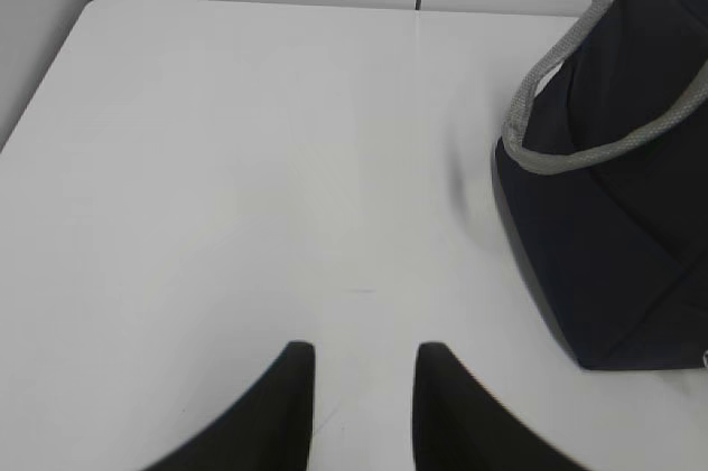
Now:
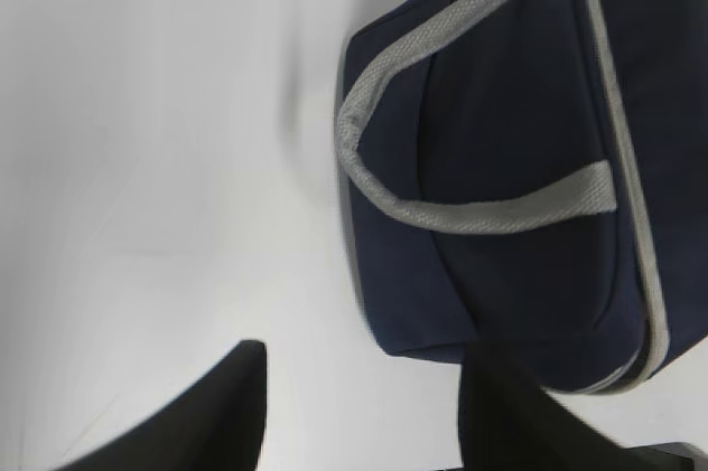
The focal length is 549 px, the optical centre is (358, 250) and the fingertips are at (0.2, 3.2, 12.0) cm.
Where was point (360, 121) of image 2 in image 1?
[519, 128]
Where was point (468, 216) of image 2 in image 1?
[631, 135]
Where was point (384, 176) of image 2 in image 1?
[547, 151]
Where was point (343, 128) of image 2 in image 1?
[507, 132]
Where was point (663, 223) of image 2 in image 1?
out of view
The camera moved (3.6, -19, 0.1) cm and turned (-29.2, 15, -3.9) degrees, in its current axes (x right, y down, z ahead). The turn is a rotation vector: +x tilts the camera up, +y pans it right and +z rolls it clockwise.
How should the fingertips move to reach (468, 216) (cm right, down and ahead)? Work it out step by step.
In image 1: (631, 135)
Lens distortion: small
Without the rotation = (631, 135) rotated by (29.2, -15, 3.9) degrees = (532, -174)
Parallax in y = -174 − 216 = -390 px
Pixels from centre = -174 − 250 = -424 px
Depth = (focal length × move down − pixels from centre × move ahead) ÷ parallax = (549 × (-19) − (-424) × 0.1) ÷ (-390) = (-10431 − (-42.4)) ÷ (-390) = -10388.6 ÷ (-390) = 26.6 cm
Right of the camera = (x − centre x) × depth ÷ focal length = (468 − 358) × 26.6 ÷ 549 = 5.3 cm
Down from the camera = (y − centre y) × depth ÷ focal length = (216 − 250) × 26.6 ÷ 549 = -1.6 cm
From the fingertips = (right, down, depth) − fingertips = (5.3, -1.6, 26.6) − (0.2, 3.2, 12.0) = (5.1, -4.8, 14.6) cm
Between the fingers? no
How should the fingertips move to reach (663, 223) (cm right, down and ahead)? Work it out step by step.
In image 1: out of view, so can't triangulate
Depth by eye ≈ 30.4 cm
Right of the camera ≈ 16.7 cm
Down from the camera ≈ -1.5 cm
From the fingertips = (right, down, depth) − fingertips = (16.7, -1.5, 30.4) − (0.2, 3.2, 12.0) = (16.5, -4.7, 18.4) cm
Between the fingers? no
